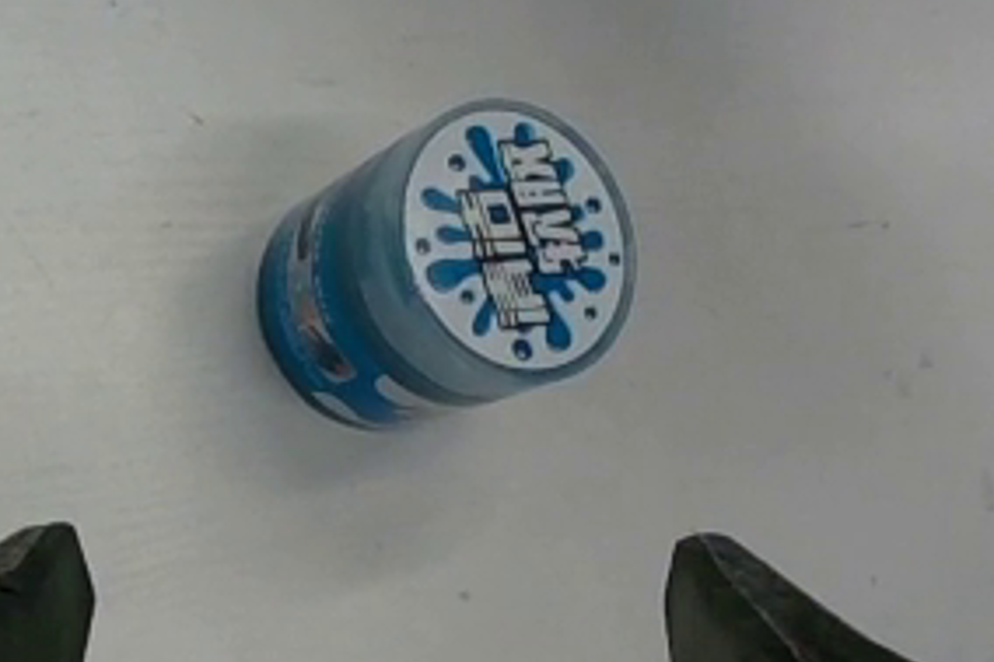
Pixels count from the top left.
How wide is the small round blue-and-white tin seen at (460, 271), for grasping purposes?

0.058 metres

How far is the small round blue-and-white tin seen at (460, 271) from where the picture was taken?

0.291 metres

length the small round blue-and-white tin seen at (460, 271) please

0.090 metres

